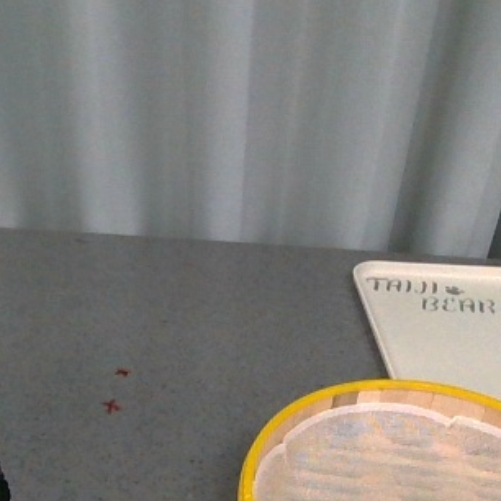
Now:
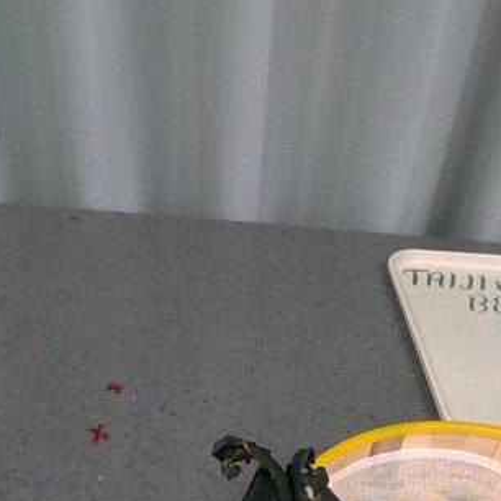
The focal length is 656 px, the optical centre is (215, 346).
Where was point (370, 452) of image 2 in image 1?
[332, 404]
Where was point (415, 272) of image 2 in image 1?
[376, 280]
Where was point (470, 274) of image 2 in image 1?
[424, 280]
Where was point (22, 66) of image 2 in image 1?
[35, 109]
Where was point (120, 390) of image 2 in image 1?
[127, 374]
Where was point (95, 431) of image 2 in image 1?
[108, 404]
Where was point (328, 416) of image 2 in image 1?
[301, 391]
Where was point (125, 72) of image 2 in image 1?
[124, 114]
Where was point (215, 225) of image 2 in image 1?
[203, 244]
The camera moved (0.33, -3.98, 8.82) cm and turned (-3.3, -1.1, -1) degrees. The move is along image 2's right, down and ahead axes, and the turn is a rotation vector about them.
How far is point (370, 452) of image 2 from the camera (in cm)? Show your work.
Same point in image 1: (332, 404)
Lens distortion: small
Corrected for the turn = (332, 404) rotated by (3.3, 1.1, 1) degrees = (344, 368)
Disparity in y = 368 - 452 = -84 px
Pixels from centre = 368 - 346 = 22 px
Depth = (focal length * move down - pixels from centre * move ahead) / disparity = (656 * (-3.98) - 22 * 8.82) / (-84) = (-2610.88 - 194.04) / (-84) = -2804.92 / (-84) = 33.4 cm
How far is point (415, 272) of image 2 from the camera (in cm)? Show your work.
Same point in image 1: (376, 280)
Lens distortion: small
Corrected for the turn = (376, 280) rotated by (3.3, 1.1, 1) degrees = (392, 244)
Disparity in y = 244 - 272 = -28 px
Pixels from centre = 244 - 346 = -102 px
Depth = (focal length * move down - pixels from centre * move ahead) / disparity = (656 * (-3.98) - (-102) * 8.82) / (-28) = (-2610.88 - (-899.64)) / (-28) = -1711.24 / (-28) = 61.1 cm
